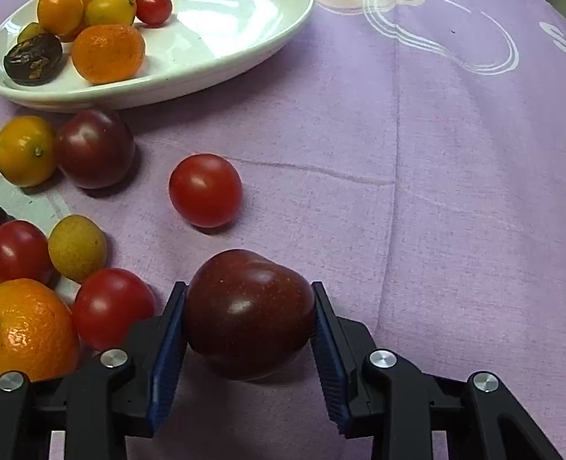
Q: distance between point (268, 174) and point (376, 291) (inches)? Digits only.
2.9
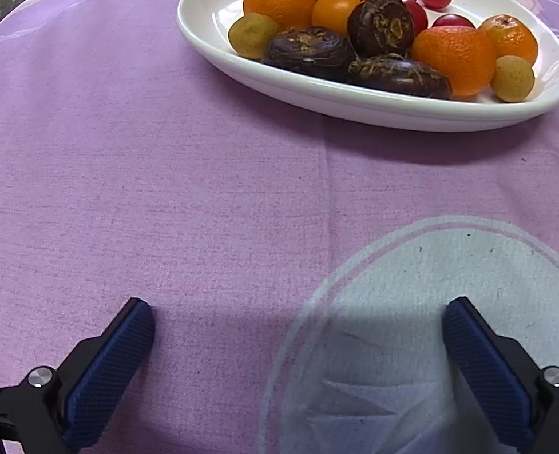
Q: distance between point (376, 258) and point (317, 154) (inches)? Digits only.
2.1
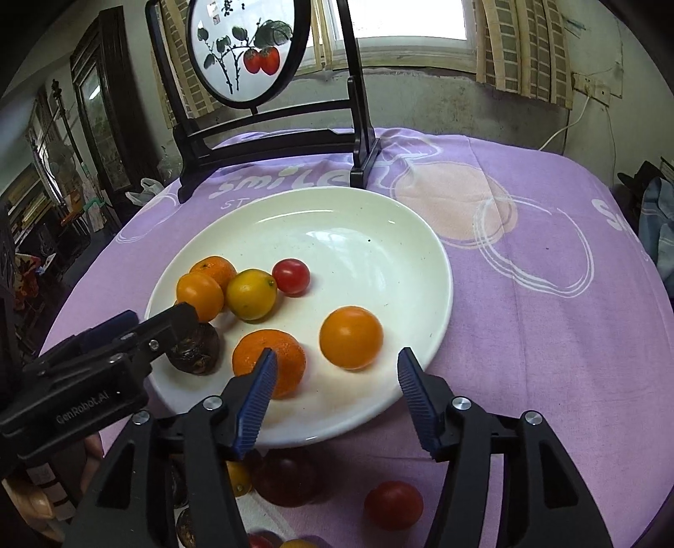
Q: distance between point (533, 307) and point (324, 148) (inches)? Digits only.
13.5
